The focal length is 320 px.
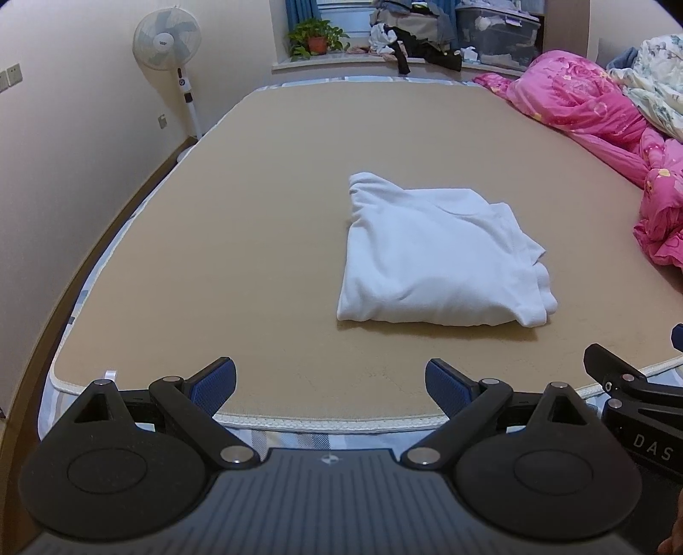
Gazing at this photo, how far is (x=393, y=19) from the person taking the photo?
1736 millimetres

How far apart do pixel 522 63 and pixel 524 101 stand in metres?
1.20

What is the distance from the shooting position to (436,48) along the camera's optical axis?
1.71m

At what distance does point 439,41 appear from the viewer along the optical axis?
1774mm

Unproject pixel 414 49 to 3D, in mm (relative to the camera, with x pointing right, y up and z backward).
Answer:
(560, 1704, -1753)

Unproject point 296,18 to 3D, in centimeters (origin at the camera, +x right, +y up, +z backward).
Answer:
(-32.1, 223.0, -192.4)

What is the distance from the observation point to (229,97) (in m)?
1.95

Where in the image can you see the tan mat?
(239, 239)

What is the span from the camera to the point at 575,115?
0.86 meters

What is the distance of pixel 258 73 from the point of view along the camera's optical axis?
185.5cm

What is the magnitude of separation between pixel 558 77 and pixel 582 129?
319 mm

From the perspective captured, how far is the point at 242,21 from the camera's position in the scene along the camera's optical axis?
1554mm

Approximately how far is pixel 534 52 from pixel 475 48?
48.8 cm

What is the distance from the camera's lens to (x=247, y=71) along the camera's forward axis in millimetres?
1834

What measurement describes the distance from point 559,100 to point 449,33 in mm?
1475
